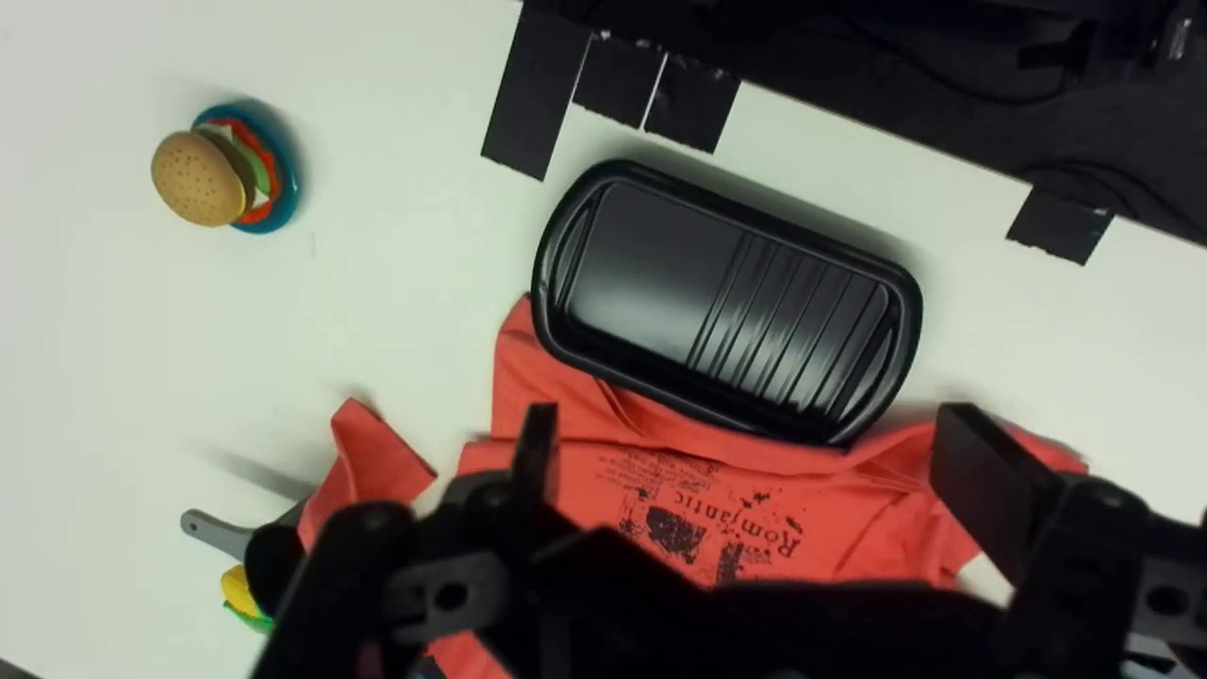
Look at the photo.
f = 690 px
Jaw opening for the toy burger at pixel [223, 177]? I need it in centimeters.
9.1 centimeters.
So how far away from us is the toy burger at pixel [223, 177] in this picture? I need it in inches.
19.5 inches.
